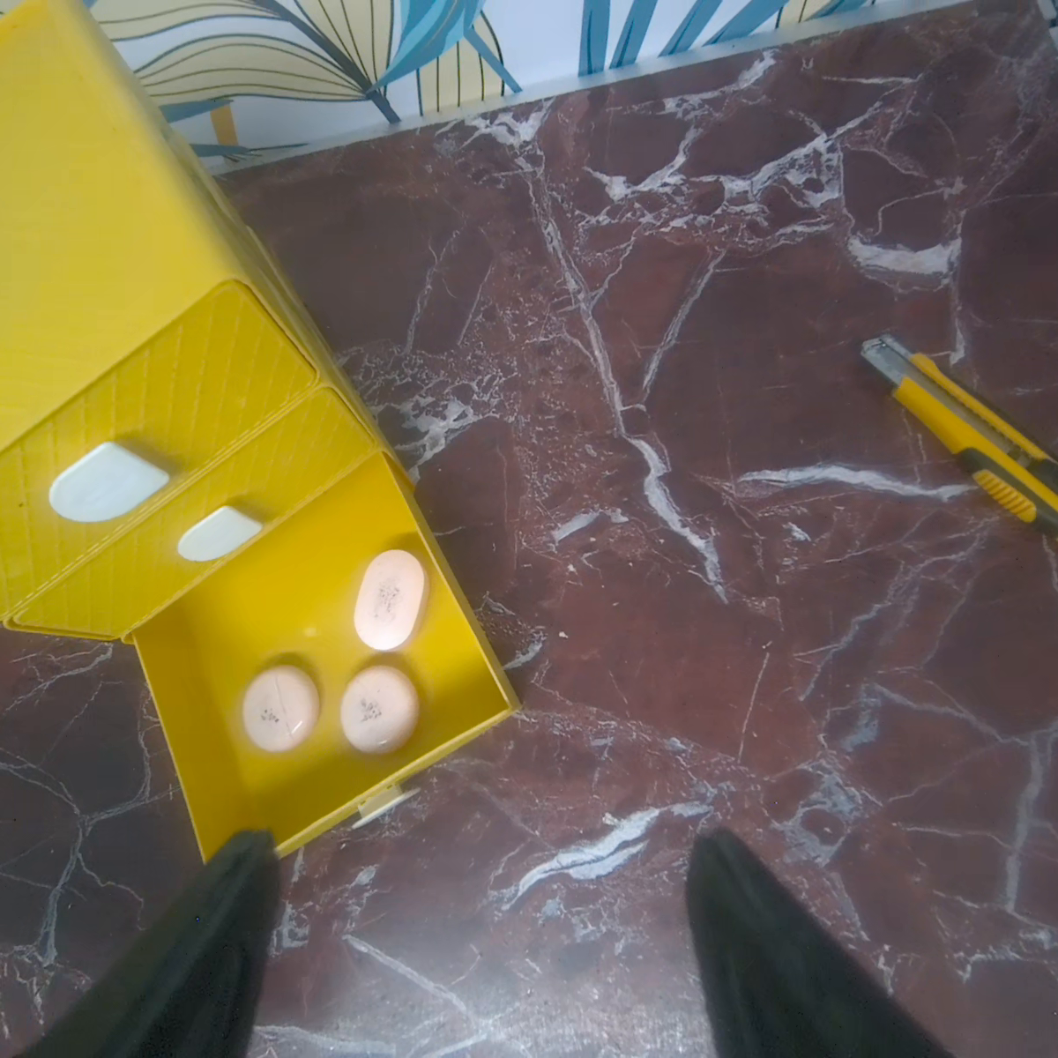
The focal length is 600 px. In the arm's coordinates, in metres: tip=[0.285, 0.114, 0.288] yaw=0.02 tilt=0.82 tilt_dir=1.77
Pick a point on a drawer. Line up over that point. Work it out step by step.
Drawer: at (195, 391)
Spot straight below the gripper: (570, 777)
Gap right in the image ≈ -0.132 m
Gap up in the image ≈ 0.141 m
Image right, in the arm's axes = (cos(yaw), sin(yaw)) = (cos(0.02), sin(0.02)) = (1.000, 0.020)
Image up, in the arm's axes = (-sin(yaw), cos(yaw)) = (-0.020, 1.000)
Move = gap right · image right + gap up · image up = -0.132 · (1.000, 0.020) + 0.141 · (-0.020, 1.000) = (-0.135, 0.138) m
Goal = tip + move = (0.285, 0.114) + (-0.135, 0.138) = (0.150, 0.252) m
Distance to move = √((-0.135)² + 0.138²) = 0.193 m
Lined up to begin with (within 0.02 m)? 0.193 ≥ 0.02, so no
